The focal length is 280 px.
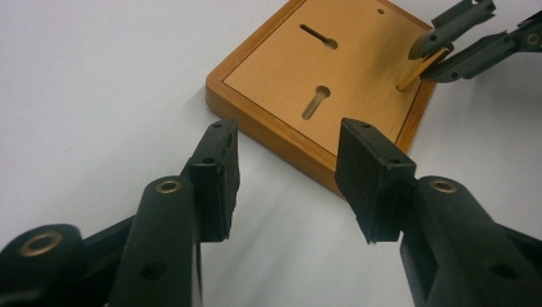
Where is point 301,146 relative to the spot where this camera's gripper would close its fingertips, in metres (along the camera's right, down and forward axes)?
(0.007, -0.006, 0.046)

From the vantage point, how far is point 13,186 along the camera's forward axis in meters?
0.135

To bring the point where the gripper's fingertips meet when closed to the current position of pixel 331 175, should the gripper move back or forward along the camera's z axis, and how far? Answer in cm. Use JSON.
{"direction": "forward", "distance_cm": 4.6}

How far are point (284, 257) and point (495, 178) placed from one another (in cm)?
16.9

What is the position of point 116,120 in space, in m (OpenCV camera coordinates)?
(-0.091, -0.019, 0.162)

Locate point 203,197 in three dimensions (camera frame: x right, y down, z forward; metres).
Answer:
(-0.020, 0.013, 0.082)

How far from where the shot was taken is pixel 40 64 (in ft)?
0.556

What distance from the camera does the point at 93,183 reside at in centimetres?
14.3

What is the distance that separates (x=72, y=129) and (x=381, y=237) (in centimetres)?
16.6

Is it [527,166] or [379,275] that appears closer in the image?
[379,275]

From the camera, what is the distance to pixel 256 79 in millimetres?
171

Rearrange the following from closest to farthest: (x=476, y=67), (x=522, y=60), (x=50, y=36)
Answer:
(x=476, y=67), (x=50, y=36), (x=522, y=60)

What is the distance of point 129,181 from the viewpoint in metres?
0.147

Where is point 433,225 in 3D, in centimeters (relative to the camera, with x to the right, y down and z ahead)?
(3.7, 1.6, 6.3)

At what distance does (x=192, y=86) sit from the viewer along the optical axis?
0.605ft

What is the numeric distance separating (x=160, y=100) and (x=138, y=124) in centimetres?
2.1

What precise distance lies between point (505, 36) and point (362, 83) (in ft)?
0.256

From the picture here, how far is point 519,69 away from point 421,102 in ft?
0.564

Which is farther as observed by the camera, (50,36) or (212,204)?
(50,36)

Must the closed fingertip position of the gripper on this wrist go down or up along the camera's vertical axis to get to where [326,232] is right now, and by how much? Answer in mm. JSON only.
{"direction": "down", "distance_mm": 42}

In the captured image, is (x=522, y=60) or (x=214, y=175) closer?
(x=214, y=175)

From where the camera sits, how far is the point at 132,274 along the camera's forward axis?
5.1 centimetres

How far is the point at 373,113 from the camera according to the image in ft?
0.585

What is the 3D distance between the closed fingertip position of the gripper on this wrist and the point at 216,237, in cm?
4.4

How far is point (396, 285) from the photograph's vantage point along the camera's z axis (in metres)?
0.149

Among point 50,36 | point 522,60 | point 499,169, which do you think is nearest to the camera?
point 50,36

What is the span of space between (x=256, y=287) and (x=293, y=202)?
4.9 centimetres
